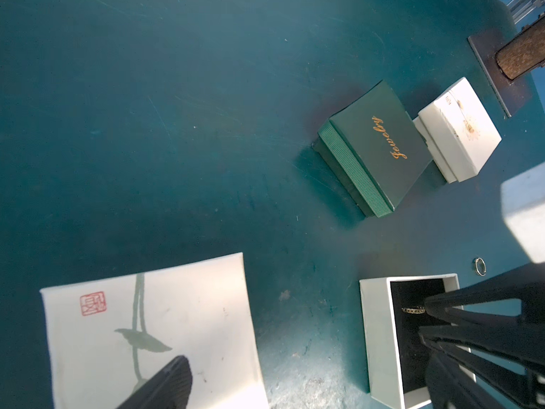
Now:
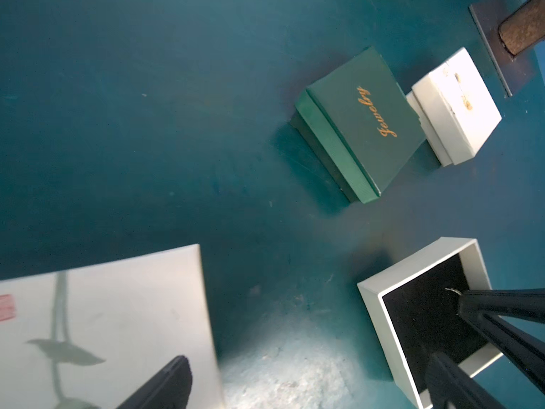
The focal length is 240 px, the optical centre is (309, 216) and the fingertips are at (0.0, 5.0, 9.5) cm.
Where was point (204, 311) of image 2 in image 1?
[247, 310]
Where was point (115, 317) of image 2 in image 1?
[179, 312]
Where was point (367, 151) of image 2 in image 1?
[382, 172]
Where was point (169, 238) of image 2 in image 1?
[214, 248]
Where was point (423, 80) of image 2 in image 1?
[429, 107]
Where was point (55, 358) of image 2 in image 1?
[134, 345]
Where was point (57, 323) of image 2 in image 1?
[137, 316]
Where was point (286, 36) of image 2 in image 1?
[308, 73]
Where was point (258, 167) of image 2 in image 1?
[286, 187]
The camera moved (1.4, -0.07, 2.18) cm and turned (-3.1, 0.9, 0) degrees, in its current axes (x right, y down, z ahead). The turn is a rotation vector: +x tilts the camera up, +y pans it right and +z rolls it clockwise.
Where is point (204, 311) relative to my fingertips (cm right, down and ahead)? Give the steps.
Same point in image 1: (247, 310)
Lens distortion: small
Corrected for the turn = (247, 310) rotated by (3.1, -0.9, 0) degrees = (244, 296)
Parallax in x = 244 − 204 = 40 px
Pixels from centre = 244 − 309 = -65 px
Depth = (focal length × move right − pixels from centre × move ahead) ÷ parallax = (240 × 1.4 − (-65) × 2.18) ÷ 40 = (336 − (-141.7)) ÷ 40 = 477.7 ÷ 40 = 11.9 cm
Right of the camera ≈ -5.3 cm
Down from the camera ≈ 4.4 cm
From the fingertips = (right, down, depth) − fingertips = (-5.3, 4.4, 11.9) − (0.0, 5.0, 9.5) = (-5.3, -0.6, 2.4) cm
Between the fingers? no
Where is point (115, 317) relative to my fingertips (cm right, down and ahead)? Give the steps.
Same point in image 1: (179, 312)
Lens distortion: small
Corrected for the turn = (179, 312) rotated by (3.1, -0.9, 0) degrees = (177, 298)
Parallax in x = 177 − 115 = 62 px
Pixels from centre = 177 − 309 = -132 px
Depth = (focal length × move right − pixels from centre × move ahead) ÷ parallax = (240 × 1.4 − (-132) × 2.18) ÷ 62 = (336 − (-287.76)) ÷ 62 = 623.76 ÷ 62 = 10.1 cm
Right of the camera ≈ -8.2 cm
Down from the camera ≈ 3.9 cm
From the fingertips = (right, down, depth) − fingertips = (-8.2, 3.9, 10.1) − (0.0, 5.0, 9.5) = (-8.2, -1.1, 0.6) cm
Between the fingers? no
